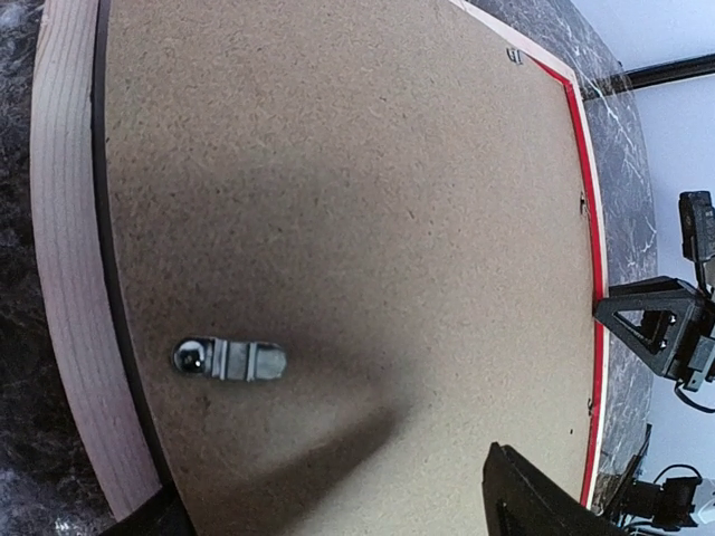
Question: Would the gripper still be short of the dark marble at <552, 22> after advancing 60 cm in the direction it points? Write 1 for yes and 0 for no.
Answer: 0

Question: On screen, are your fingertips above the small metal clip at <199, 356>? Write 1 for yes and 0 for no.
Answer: 0.

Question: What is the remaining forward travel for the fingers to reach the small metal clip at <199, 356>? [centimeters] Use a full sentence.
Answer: To be level with the small metal clip at <199, 356>, the gripper must still advance 0.6 cm.

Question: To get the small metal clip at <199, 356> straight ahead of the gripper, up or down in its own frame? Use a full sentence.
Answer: In the gripper's own frame, pointing straight at the small metal clip at <199, 356> requires the gripper to move up.

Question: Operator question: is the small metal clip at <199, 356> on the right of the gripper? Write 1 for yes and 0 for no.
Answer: 0

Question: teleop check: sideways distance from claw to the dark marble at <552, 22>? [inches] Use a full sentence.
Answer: Seen from the wrist camera, the dark marble at <552, 22> is offset from the fingertips by 7.8 in to the right.

